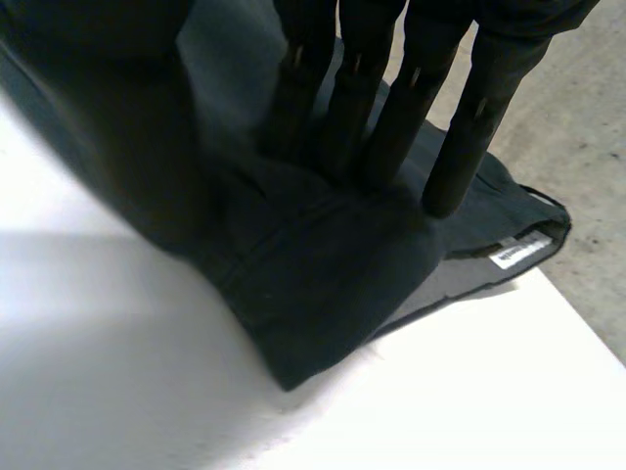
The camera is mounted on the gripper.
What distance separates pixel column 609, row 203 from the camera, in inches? 20.3 in
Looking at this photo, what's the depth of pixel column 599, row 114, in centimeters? 52.8 cm
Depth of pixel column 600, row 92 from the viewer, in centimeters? 52.8 cm
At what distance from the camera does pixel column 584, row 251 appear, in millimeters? 532 mm
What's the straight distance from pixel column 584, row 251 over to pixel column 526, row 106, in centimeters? 23.3 cm
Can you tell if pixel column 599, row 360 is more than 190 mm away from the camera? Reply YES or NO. YES
